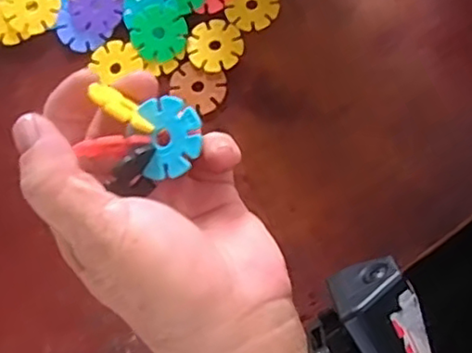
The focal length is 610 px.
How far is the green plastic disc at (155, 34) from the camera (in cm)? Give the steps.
Opposite edges: (159, 4), (159, 64)
Actual span ≈ 3.4 cm
Span in the image = 64 − 4 = 60 px
Distance from the camera = focal length × actual span ÷ span in the image = 610 × 3.4 ÷ 60 = 34.6 cm
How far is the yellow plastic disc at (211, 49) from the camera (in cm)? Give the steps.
Opposite edges: (186, 46), (244, 46)
Actual span ≈ 3.3 cm
Span in the image = 244 − 186 = 58 px
Distance from the camera = focal length × actual span ÷ span in the image = 610 × 3.3 ÷ 58 = 34.7 cm
